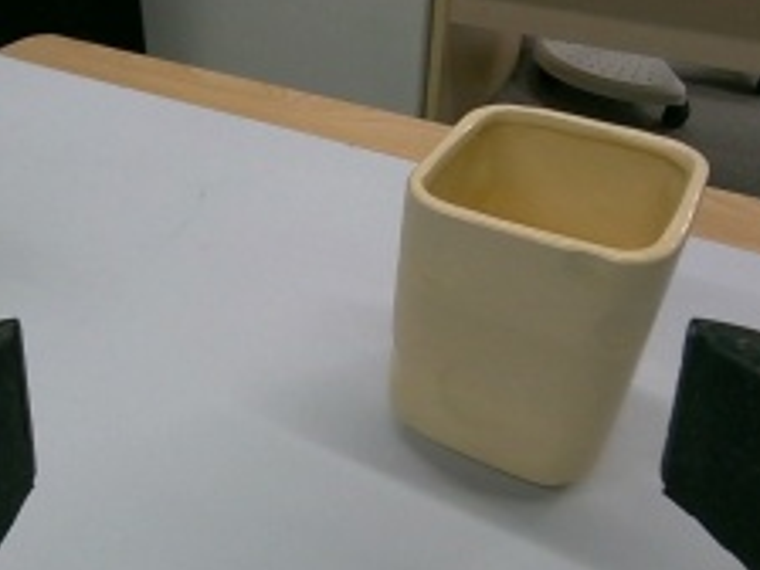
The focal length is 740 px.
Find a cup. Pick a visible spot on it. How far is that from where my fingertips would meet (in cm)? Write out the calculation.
Where the fingertips would meet: pixel (338, 347), depth ≈ 11.2 cm
Cup: pixel (547, 296), depth ≈ 21.4 cm
Forward = object depth - fingertip depth = 21.4 - 11.2 = 10.2 cm
Right of the fingertips ≈ 6.9 cm
Down from the fingertips ≈ -0.9 cm
Total distance = √(forward² + right² + down²) = √(10.2² + 6.9² + (-0.9)²) = 12.3 cm
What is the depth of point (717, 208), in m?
0.443
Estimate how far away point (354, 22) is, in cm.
157.0
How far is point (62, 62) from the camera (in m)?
0.656
